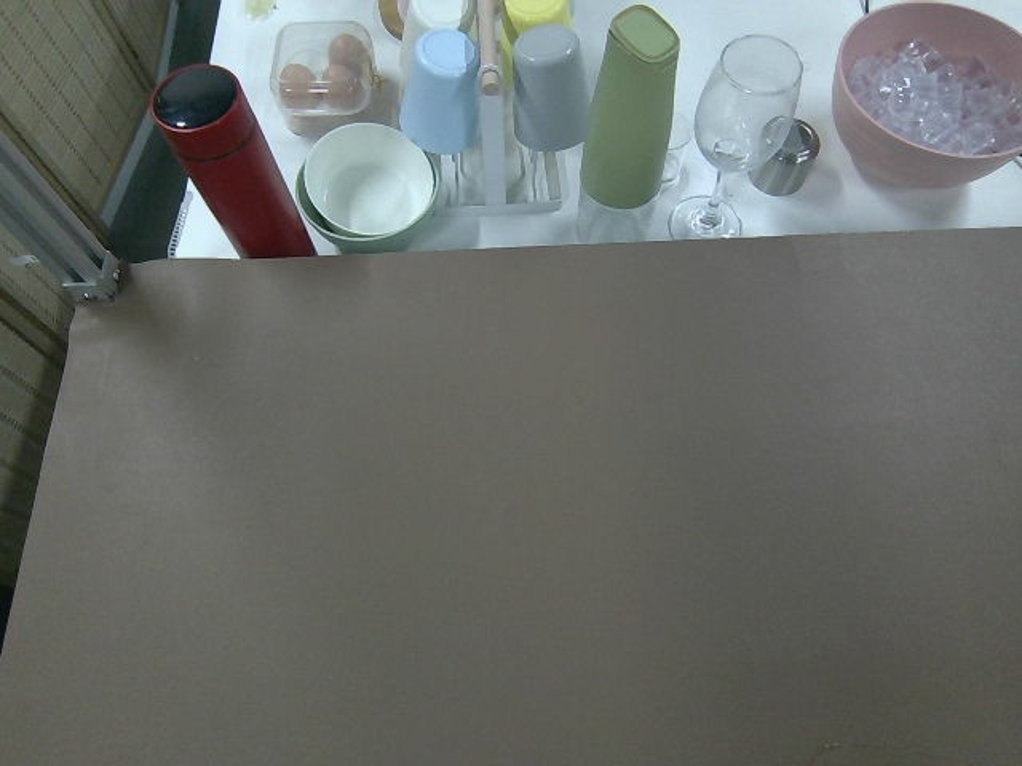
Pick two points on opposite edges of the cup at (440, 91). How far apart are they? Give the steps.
Physical span: about 6.4 cm
Opposite edges: (404, 91), (476, 91)
Span in the image = 476 - 404 = 72 px
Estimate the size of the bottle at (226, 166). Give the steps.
Physical span: about 15.6 cm
Opposite edges: (180, 68), (269, 256)
Span in the image = sqrt((269 - 180)^2 + (256 - 68)^2) = 208 px
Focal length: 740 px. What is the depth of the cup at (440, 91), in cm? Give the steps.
Depth = focal length * physical span / span in the image = 740 * 6.4 / 72 = 65.8 cm
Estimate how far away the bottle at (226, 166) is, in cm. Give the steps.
Depth = focal length * physical span / span in the image = 740 * 15.6 / 208 = 55.5 cm
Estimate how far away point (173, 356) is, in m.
0.567
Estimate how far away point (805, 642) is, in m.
0.468
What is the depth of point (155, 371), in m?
0.562
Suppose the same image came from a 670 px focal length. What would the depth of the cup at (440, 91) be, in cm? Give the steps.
Depth = focal length * physical span / span in the image = 670 * 6.4 / 72 = 59.6 cm
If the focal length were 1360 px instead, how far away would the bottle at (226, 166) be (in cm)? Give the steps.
Depth = focal length * physical span / span in the image = 1360 * 15.6 / 208 = 102.0 cm
